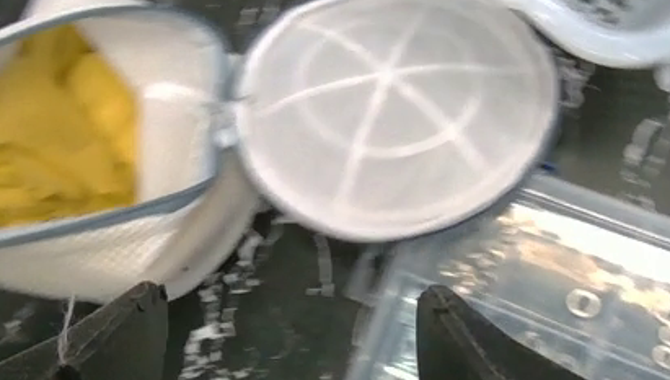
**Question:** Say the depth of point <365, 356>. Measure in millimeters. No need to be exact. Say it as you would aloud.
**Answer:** three hundred sixty-five millimetres

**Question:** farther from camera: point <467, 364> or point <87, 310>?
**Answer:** point <87, 310>

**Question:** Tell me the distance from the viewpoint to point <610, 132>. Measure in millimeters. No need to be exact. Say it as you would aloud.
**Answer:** three hundred sixty-nine millimetres

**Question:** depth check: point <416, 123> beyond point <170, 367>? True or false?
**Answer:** false

